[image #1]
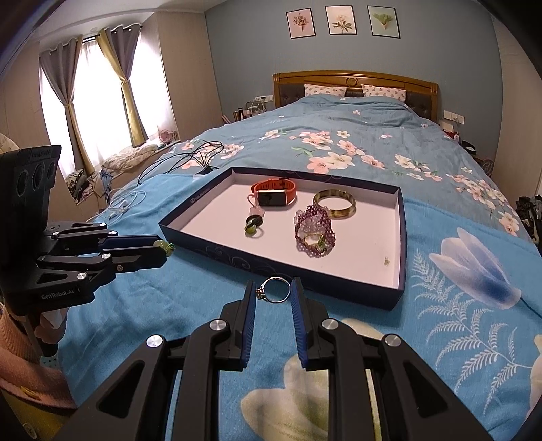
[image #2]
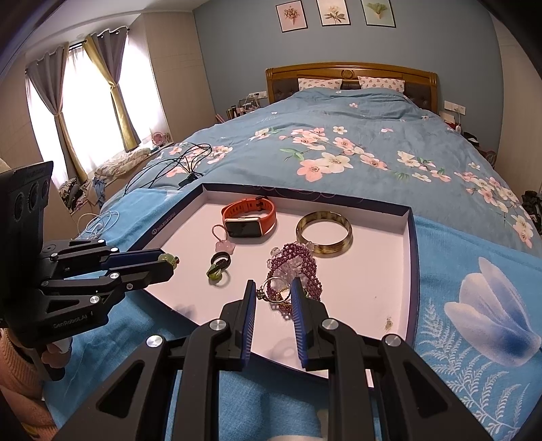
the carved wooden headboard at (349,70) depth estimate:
4.6 feet
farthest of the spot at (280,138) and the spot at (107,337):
The spot at (280,138)
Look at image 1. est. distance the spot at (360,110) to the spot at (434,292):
5.6 feet
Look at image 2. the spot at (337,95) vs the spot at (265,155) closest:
The spot at (265,155)
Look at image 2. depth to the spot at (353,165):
1.6 feet
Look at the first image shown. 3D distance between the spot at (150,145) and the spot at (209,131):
4.0 feet
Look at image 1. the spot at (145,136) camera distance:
6.5 feet
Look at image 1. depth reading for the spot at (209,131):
4.0 feet
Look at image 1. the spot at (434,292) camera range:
0.5 feet
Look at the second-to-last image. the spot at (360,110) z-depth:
4.5 feet
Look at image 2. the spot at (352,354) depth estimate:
0.2 feet
